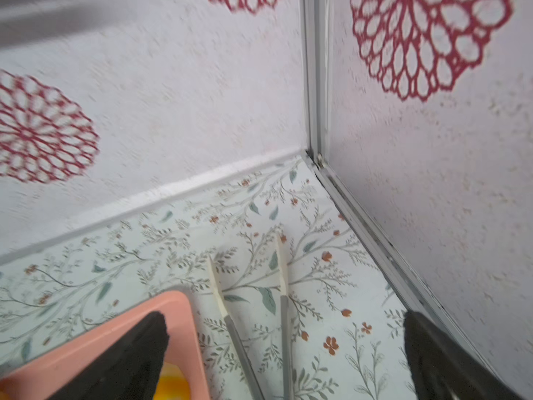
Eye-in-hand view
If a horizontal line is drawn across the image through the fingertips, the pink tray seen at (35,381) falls below it.
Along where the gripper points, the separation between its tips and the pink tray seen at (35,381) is 0.099 m.
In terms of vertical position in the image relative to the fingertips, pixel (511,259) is further up.
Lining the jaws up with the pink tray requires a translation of 0.292 m to the left and 0.231 m down.
